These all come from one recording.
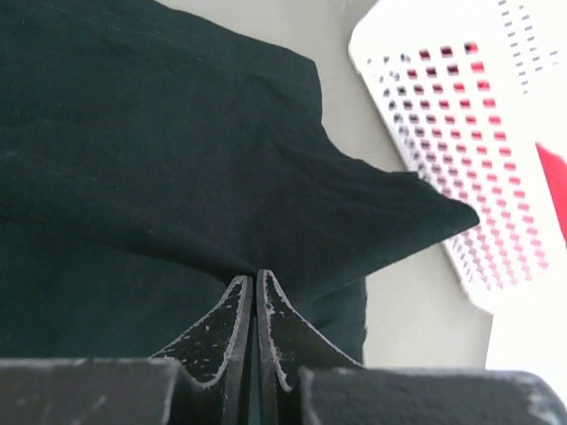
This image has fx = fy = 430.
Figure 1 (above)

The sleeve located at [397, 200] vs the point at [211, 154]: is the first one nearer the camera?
no
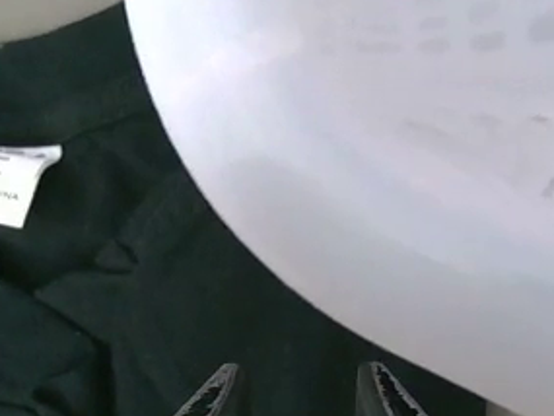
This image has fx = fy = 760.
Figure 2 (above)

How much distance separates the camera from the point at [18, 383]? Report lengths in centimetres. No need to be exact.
approximately 22 centimeters
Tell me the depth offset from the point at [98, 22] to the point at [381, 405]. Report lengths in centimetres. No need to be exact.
approximately -9 centimeters
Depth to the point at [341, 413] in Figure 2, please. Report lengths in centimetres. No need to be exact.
approximately 19 centimeters
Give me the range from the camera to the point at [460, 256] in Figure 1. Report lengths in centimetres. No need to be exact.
approximately 36 centimeters
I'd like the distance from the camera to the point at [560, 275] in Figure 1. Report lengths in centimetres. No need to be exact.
approximately 28 centimeters
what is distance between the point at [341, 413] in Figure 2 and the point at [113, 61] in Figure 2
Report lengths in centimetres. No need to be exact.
approximately 11 centimeters
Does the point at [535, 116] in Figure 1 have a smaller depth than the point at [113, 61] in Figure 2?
no
